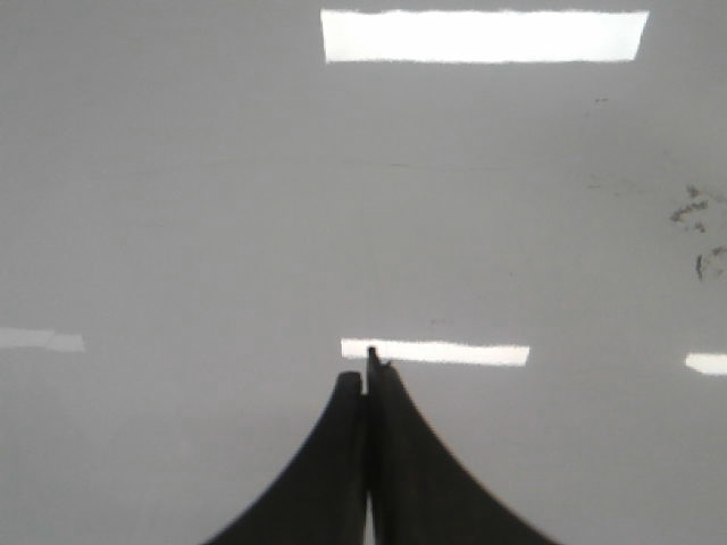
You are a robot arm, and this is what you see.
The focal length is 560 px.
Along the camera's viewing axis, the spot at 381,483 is 3.3 in out.
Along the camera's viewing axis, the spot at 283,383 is 13.2 in out.
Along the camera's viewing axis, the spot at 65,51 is 15.2 in out.
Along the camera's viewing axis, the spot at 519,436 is 12.8 in out.
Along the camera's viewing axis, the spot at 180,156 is 14.5 in out.
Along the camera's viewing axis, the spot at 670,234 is 13.7 in out.
